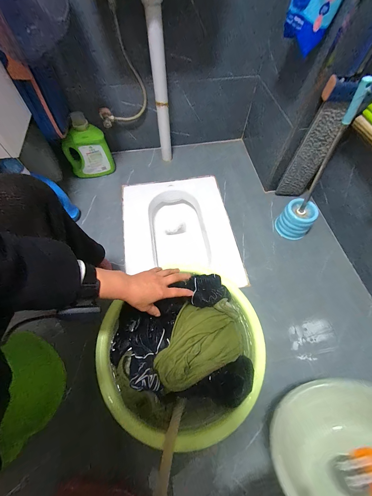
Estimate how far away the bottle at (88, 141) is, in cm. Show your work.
Edge pixels: (71, 112), (97, 177)
Physical span ≈ 29.6 cm
Apparent span = sqrt((97 - 71)^2 + (177 - 112)^2) = 70 px
Focal length ≈ 210 px
Depth = focal length * physical span / apparent span = 210 * 29.6 / 70 = 88.8 cm
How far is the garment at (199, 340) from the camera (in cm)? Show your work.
Edge pixels: (154, 368), (239, 317)
Physical span ≈ 23.5 cm
Apparent span = sqrt((239 - 154)^2 + (368 - 317)^2) = 99 px
Depth = focal length * physical span / apparent span = 210 * 23.5 / 99 = 49.8 cm
